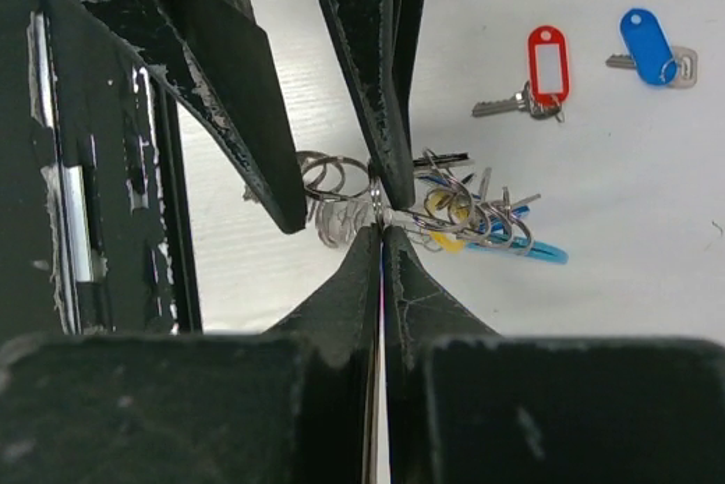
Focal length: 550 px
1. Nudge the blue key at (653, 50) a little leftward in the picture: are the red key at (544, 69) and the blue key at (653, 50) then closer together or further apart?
closer together
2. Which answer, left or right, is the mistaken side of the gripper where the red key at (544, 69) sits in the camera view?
left
